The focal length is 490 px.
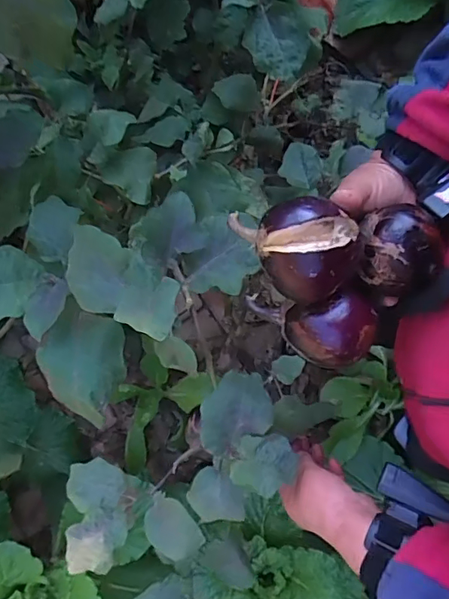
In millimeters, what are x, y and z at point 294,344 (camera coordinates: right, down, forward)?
(57, 37, 400)

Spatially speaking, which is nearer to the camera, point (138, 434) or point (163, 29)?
point (163, 29)

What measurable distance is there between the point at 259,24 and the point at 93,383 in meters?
0.55

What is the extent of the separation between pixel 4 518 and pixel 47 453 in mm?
155

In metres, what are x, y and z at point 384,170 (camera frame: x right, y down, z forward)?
(0.130, -0.105, 0.396)

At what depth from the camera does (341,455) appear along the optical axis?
1.21 m

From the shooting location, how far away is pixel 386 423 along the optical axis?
4.139 ft

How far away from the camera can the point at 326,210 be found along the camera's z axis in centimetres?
33.6

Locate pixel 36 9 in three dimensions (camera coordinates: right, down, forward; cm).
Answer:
(-15.8, -24.4, 40.2)

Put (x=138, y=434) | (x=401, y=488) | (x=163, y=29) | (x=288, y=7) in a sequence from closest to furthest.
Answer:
(x=401, y=488), (x=288, y=7), (x=163, y=29), (x=138, y=434)

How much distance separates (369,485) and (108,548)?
77.8cm

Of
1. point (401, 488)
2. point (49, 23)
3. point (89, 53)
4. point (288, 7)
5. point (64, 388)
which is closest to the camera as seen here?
point (49, 23)

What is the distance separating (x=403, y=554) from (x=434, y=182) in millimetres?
301

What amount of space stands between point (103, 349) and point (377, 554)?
388 mm

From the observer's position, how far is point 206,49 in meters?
1.10

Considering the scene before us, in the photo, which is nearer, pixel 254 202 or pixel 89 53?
pixel 254 202

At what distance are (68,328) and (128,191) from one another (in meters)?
0.22

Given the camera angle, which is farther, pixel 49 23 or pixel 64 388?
pixel 64 388

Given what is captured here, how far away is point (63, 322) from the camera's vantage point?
61.7 cm

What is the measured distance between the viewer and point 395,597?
390mm

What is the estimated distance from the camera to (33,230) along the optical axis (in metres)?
0.63

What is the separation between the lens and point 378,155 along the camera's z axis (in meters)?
0.42

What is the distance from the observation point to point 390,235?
0.36m
